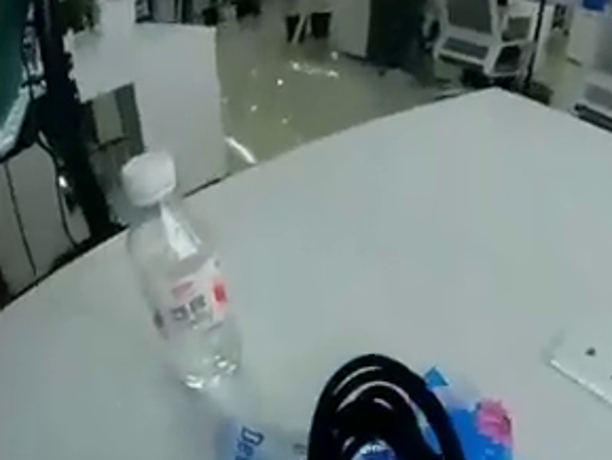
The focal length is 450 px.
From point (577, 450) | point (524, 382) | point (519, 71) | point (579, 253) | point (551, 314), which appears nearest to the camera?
point (577, 450)

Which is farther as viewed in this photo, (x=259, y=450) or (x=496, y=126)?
(x=496, y=126)

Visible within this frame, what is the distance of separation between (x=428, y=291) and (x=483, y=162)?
0.293 m

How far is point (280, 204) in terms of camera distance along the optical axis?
1.761 ft

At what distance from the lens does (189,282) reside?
271 millimetres

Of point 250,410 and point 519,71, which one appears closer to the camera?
point 250,410

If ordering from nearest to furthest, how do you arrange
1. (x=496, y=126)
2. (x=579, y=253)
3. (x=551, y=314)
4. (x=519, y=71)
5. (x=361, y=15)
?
(x=551, y=314), (x=579, y=253), (x=496, y=126), (x=519, y=71), (x=361, y=15)

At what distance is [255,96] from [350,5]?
146.4cm

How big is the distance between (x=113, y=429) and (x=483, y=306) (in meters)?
0.335

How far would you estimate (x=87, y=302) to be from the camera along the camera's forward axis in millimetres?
436

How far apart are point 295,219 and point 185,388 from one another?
0.235m

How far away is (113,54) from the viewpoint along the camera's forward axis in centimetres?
178.7

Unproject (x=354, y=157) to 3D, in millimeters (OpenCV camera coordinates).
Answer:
(65, -101, 623)

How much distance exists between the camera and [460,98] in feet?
2.750

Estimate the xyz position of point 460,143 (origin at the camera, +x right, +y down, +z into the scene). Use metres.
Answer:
(0.229, -0.139, 0.654)

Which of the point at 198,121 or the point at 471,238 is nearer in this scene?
the point at 471,238

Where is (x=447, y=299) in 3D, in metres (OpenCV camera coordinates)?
(0.126, 0.062, 0.381)

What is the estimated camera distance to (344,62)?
4.099 meters

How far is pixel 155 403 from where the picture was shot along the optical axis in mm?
326

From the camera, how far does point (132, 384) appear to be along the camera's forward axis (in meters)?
0.344

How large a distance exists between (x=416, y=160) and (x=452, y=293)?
0.891ft

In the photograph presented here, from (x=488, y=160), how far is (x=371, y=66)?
11.490 feet

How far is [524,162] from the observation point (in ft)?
1.960
